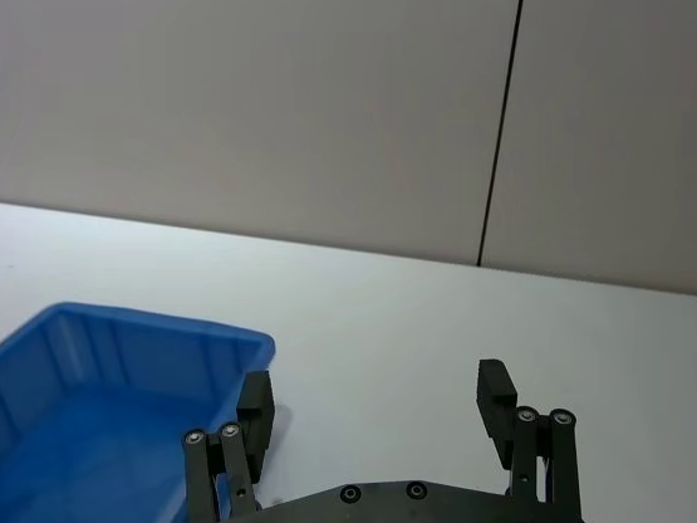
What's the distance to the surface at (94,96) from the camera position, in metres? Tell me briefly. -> The depth of the surface at (94,96) is 0.58 m.
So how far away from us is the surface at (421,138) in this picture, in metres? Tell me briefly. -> From the viewpoint of this photo, the surface at (421,138) is 0.52 m away.
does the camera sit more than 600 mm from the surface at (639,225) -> No.
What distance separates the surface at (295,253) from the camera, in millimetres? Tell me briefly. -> The surface at (295,253) sits 585 mm from the camera.
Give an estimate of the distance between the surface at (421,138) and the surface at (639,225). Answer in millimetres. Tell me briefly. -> The surface at (421,138) and the surface at (639,225) sit about 248 mm from each other.
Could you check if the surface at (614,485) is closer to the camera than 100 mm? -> No.
